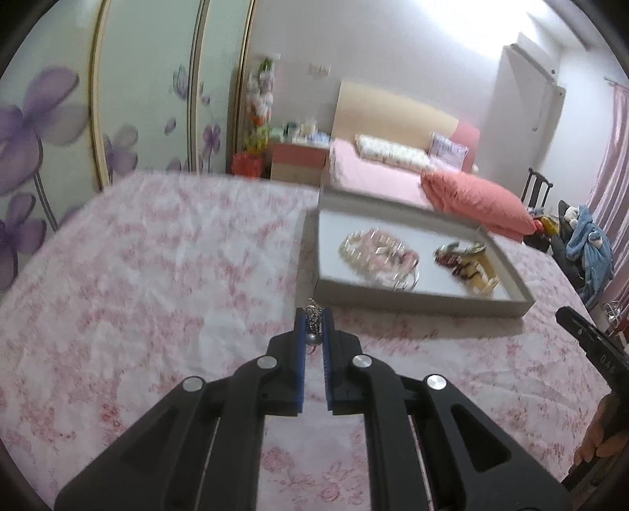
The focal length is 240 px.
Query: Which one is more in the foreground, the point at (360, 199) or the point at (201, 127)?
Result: The point at (360, 199).
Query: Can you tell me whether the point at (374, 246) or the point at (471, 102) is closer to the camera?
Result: The point at (374, 246).
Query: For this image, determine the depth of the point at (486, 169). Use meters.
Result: 2.07 m.
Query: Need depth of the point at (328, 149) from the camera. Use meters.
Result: 1.78 m.
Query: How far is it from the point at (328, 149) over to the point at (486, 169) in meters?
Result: 1.84 m.
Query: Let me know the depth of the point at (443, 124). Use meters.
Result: 1.80 m.
